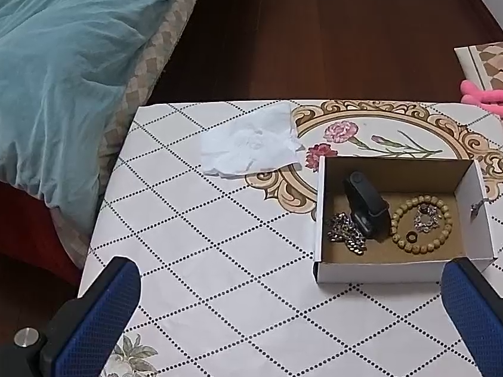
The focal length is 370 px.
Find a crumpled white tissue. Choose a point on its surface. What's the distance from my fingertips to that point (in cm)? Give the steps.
Where the fingertips would meet: pixel (287, 248), depth ≈ 13.1 cm
Crumpled white tissue: pixel (250, 142), depth ≈ 47.8 cm
Ahead = object depth - fingertip depth = 47.8 - 13.1 = 34.7 cm
Right of the fingertips ≈ -4.9 cm
Down from the fingertips ≈ -4.9 cm
Straight-line distance = √(ahead² + right² + down²) = √(34.7² + (-4.9)² + (-4.9)²) = 35.4 cm
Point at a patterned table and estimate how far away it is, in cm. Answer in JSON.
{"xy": [227, 285], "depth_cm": 37.5}
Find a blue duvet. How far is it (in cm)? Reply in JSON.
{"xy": [18, 46], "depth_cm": 40.4}
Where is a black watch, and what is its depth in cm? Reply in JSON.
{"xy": [367, 204], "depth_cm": 37.1}
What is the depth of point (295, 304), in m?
0.359
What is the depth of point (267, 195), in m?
0.440
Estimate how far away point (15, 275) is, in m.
0.827
